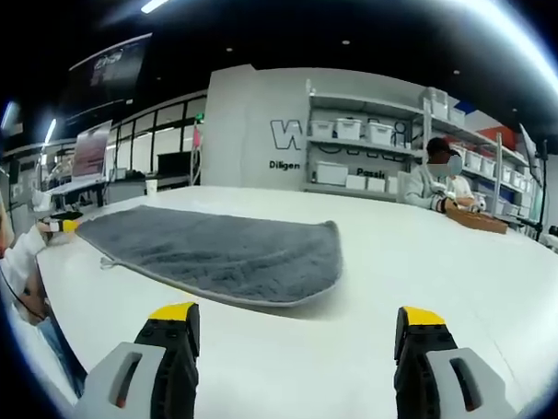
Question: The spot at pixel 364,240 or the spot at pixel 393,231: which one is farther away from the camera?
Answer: The spot at pixel 393,231

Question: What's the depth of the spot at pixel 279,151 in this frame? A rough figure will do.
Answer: 2.8 metres

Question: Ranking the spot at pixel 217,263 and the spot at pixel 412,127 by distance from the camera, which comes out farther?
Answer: The spot at pixel 412,127

